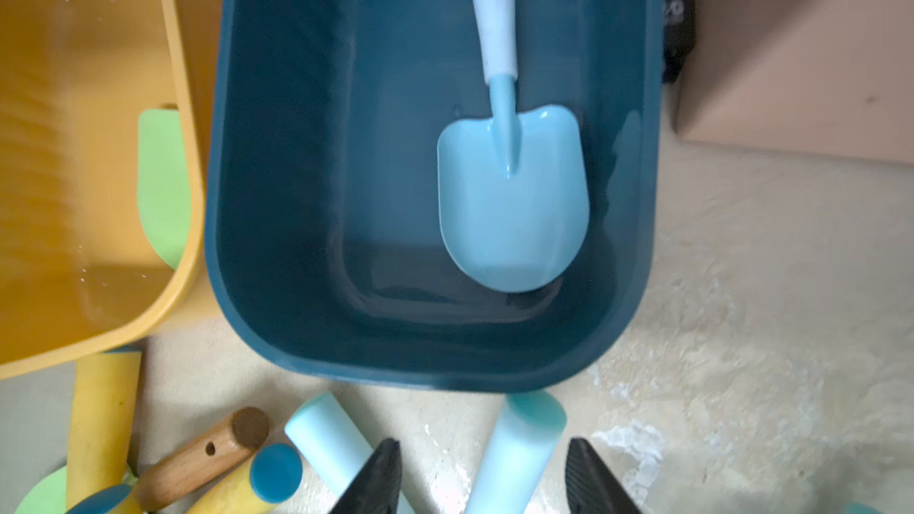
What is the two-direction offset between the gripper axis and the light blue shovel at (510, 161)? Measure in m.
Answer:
right 0.012 m, up 0.058 m
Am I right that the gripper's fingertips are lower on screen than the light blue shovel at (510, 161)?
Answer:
yes
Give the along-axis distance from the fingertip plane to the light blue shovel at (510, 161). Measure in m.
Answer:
0.108 m
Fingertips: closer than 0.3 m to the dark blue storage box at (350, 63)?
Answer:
yes
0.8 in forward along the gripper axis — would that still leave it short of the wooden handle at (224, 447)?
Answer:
yes
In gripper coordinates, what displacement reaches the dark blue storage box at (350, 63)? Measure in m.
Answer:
left 0.076 m, up 0.099 m, forward 0.159 m
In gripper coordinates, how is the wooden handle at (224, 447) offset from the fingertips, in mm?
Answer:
left 126 mm, down 57 mm, forward 49 mm
